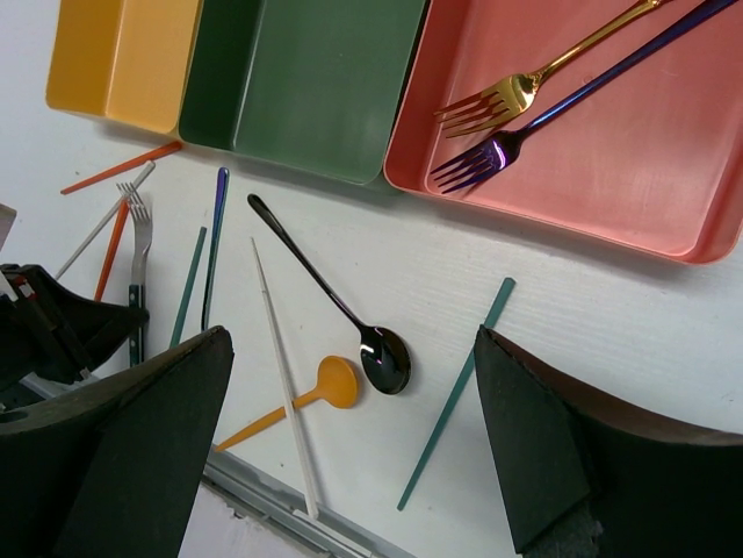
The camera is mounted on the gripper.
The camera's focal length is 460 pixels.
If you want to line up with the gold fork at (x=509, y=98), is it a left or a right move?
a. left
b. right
b
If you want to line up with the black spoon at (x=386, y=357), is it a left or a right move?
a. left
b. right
b
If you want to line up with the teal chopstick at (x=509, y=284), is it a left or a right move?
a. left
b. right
b
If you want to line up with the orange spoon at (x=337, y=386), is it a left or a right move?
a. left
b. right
a
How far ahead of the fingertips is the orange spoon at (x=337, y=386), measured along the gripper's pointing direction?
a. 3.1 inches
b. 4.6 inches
a
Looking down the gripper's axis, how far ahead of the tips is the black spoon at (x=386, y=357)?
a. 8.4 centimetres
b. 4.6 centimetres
a
